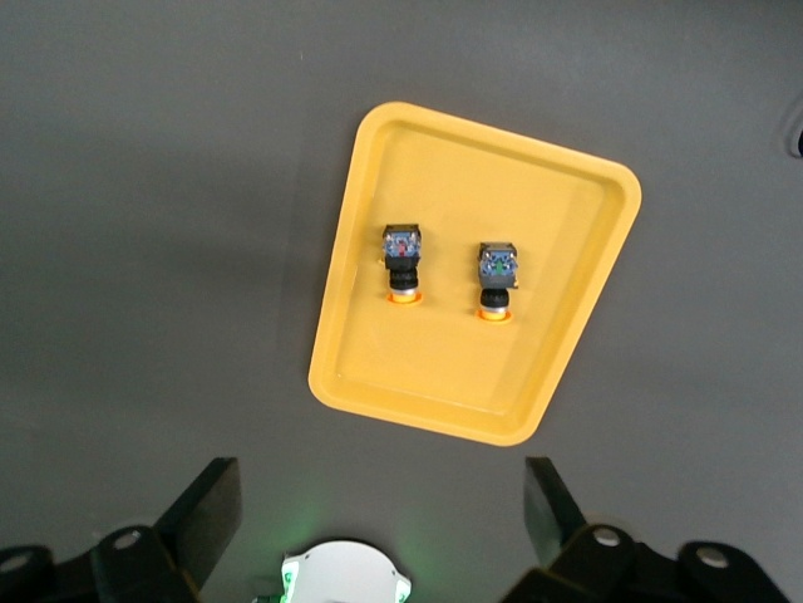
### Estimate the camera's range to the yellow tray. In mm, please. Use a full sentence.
From the lens, the yellow tray is about 554 millimeters away.

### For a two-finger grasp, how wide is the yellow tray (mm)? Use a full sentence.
The real width of the yellow tray is roughly 263 millimeters.

